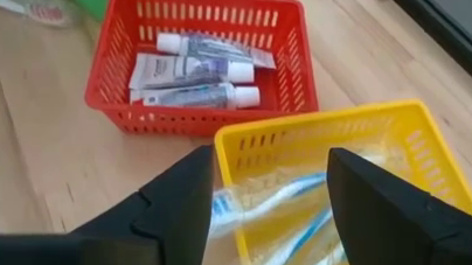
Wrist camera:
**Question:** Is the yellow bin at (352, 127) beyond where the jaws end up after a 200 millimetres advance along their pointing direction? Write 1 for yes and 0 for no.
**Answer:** 0

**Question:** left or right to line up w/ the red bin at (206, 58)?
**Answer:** left

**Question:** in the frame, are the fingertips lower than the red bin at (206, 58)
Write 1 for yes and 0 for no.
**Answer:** 1

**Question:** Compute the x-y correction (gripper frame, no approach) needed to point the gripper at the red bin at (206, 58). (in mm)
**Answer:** left 41 millimetres; down 24 millimetres

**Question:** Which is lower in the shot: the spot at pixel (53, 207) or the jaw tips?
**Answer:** the spot at pixel (53, 207)

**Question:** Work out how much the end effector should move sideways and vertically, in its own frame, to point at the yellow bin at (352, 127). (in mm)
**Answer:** right 65 millimetres; down 60 millimetres

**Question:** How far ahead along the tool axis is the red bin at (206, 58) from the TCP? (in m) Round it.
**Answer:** 0.20 metres

